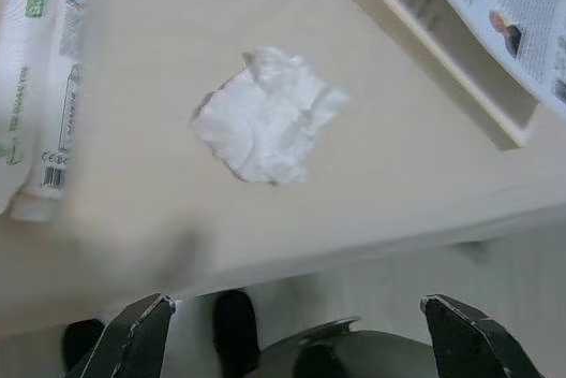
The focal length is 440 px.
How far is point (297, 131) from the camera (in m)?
0.277
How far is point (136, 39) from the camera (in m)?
0.228
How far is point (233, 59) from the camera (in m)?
0.261
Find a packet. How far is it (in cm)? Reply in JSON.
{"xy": [29, 96], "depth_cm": 18.9}
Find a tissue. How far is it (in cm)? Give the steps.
Pixel: (266, 115)
Edges: (226, 81), (310, 151)
Apparent size = sqrt((310 - 226)**2 + (151 - 81)**2) = 109 px
Actual size ~ 6.8 cm
Distance from the camera = focal length * actual size / apparent size = 440 * 6.8 / 109 = 27.4 cm
